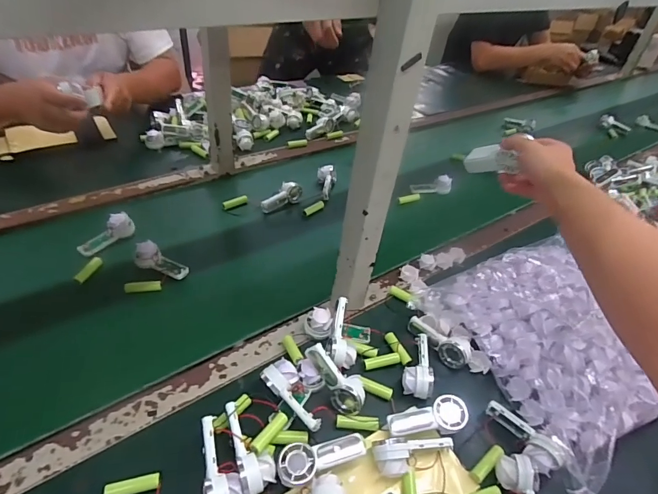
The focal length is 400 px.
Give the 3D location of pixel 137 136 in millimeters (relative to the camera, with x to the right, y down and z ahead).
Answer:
(-435, -250, 908)

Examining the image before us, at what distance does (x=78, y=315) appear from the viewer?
574mm

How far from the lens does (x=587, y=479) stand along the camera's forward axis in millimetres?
411

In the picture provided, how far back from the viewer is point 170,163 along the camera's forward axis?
2.898 feet

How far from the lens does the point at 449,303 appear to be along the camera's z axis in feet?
1.98

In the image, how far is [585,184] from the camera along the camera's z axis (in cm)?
41.4

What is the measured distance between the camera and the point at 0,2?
0.22 m

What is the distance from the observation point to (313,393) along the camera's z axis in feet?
1.61

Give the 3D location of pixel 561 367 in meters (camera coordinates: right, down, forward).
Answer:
(0.295, 0.153, 0.507)

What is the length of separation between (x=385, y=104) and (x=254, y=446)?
372mm

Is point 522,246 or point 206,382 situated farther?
point 522,246

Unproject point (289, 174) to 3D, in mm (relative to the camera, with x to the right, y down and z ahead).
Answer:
(-87, -157, 870)

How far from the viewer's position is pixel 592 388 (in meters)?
0.50

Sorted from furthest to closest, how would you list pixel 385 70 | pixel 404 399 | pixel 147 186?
pixel 147 186, pixel 404 399, pixel 385 70

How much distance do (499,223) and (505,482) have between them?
51.1cm

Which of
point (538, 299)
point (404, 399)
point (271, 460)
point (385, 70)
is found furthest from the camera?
point (538, 299)

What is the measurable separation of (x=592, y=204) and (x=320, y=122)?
2.345 ft

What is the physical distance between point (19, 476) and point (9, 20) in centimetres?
42.1

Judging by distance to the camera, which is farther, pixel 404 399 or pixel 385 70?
pixel 404 399

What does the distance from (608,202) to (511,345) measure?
0.23 m

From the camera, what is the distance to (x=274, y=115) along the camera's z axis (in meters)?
0.96

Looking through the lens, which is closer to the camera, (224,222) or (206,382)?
(206,382)

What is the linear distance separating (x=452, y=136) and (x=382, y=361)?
0.74 meters
